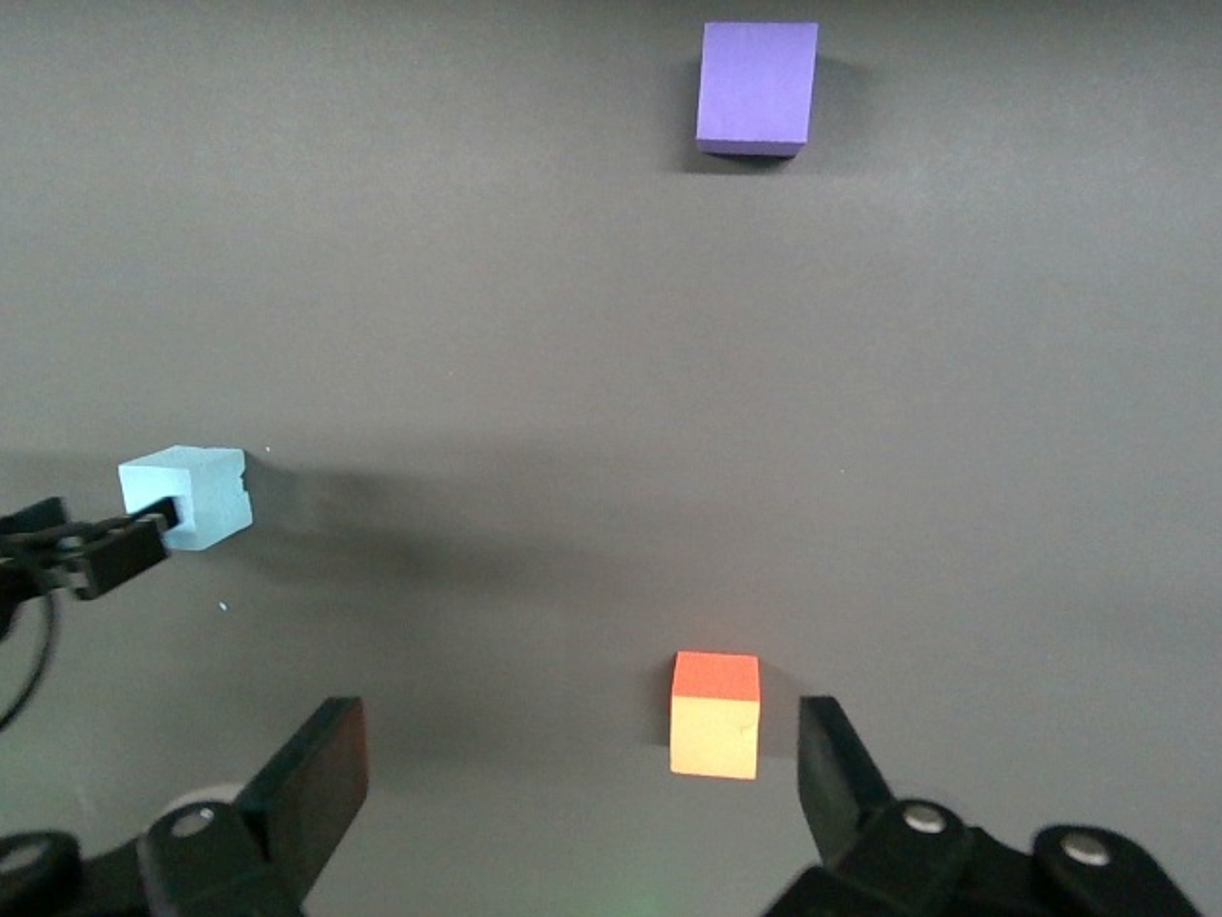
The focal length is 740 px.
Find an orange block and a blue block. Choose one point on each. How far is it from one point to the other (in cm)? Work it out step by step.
Orange block: at (716, 715), depth ≈ 50.6 cm
Blue block: at (186, 497), depth ≈ 52.5 cm
Difference across the image ≈ 40.5 cm
Depth difference = 52.5 − 50.6 = 1.9 cm
Straight-line distance = √(difference across the image² + depth difference²) = √(40.5² + 1.9²) = 40.5 cm
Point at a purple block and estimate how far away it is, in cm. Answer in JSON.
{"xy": [758, 86], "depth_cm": 40.0}
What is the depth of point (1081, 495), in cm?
48.8
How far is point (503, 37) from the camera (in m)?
0.468
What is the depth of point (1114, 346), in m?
0.462
